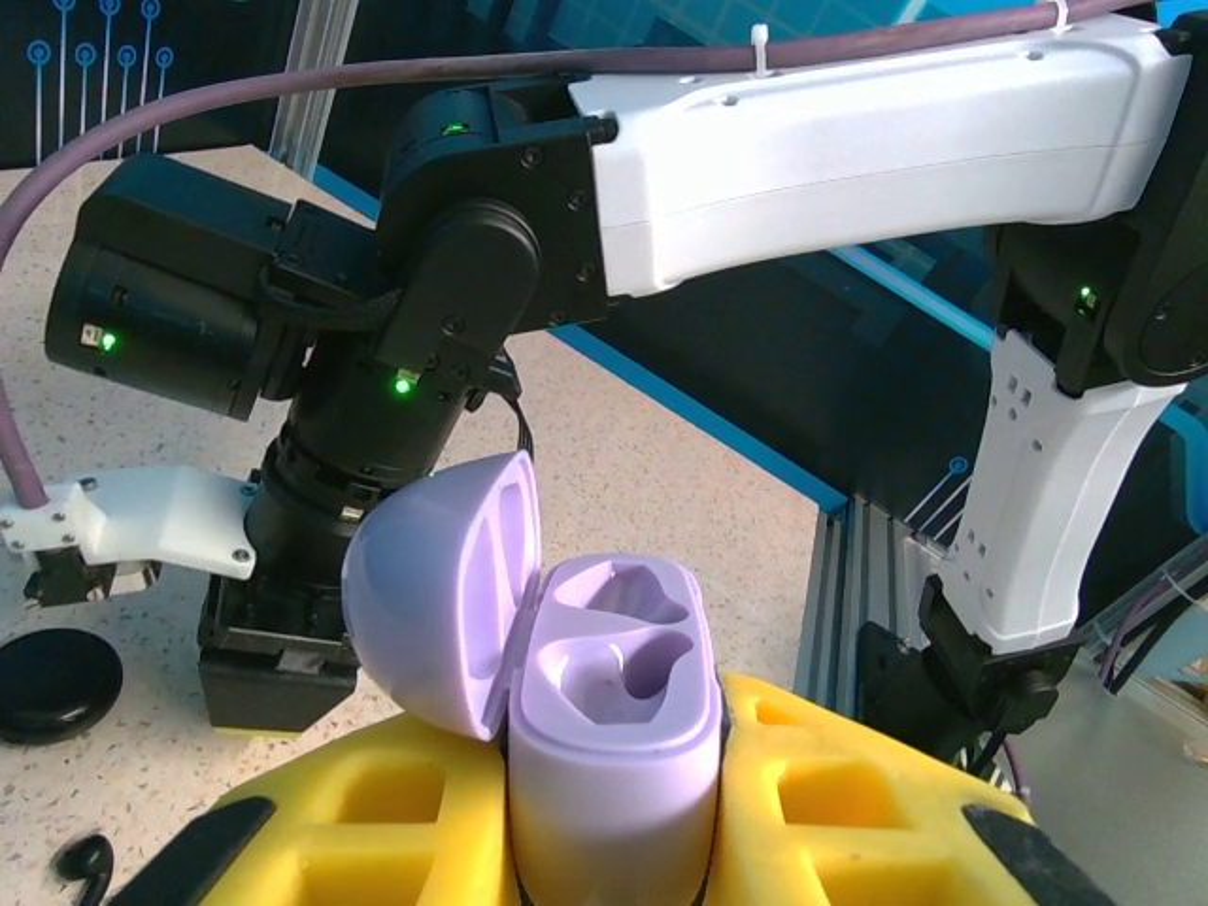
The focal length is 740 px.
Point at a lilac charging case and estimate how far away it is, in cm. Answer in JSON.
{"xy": [593, 655], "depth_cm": 7.6}
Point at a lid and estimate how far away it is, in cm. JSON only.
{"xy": [442, 565], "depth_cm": 6.4}
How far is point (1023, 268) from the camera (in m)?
0.302
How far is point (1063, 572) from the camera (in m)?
0.388
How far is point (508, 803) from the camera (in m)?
0.067
